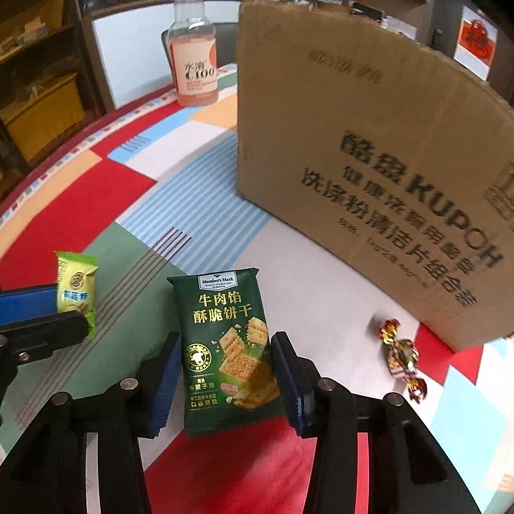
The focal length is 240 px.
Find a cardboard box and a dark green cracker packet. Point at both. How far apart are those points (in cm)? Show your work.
Cardboard box: at (371, 143), depth ≈ 8.5 cm
Dark green cracker packet: at (228, 377), depth ≈ 10.3 cm
Gap in the image plane ≈ 12.4 cm
Depth gap = 10.3 − 8.5 = 1.8 cm
Straight-line distance = √(gap in the image plane² + depth gap²) = √(12.4² + 1.8²) = 12.5 cm
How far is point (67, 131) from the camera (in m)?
0.724
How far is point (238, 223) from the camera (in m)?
0.184
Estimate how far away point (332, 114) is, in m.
0.088
